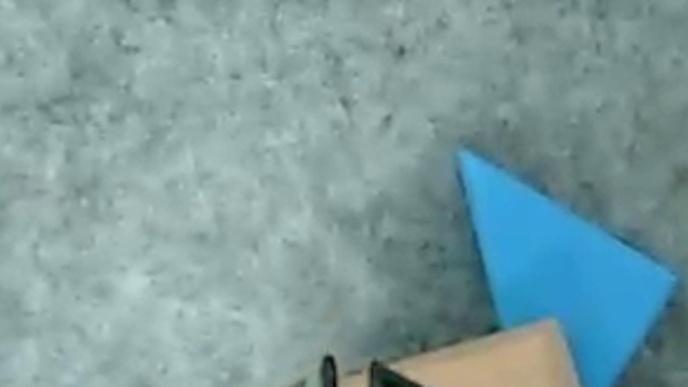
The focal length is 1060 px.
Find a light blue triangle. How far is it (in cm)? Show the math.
Location: (567, 275)
Opposite edges: (501, 325), (572, 214)
Size in pixels = √((572 − 501)² + (325 − 214)²) = 132 px
True size ≈ 1.8 cm
Depth = focal length × true size ÷ size in pixels = 1060 × 1.8 ÷ 132 = 14.5 cm
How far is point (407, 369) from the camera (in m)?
0.138
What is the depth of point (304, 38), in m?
0.145
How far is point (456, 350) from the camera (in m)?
0.138
